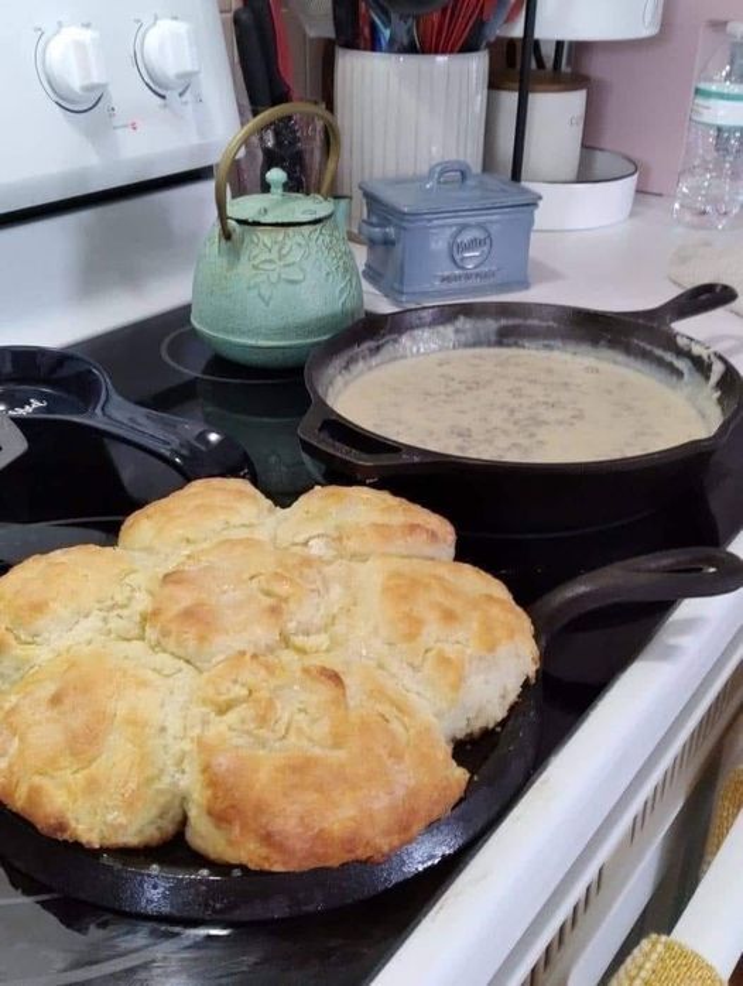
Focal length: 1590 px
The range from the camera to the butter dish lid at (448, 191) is 131 cm.
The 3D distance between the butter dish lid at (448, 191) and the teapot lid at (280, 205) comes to 22 cm.
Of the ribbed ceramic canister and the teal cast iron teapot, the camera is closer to the teal cast iron teapot.
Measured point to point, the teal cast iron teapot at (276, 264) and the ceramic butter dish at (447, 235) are 22 cm apart.
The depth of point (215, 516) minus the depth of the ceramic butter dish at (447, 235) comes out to -42 cm.
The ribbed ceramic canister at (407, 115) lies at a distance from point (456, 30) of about 9 cm.
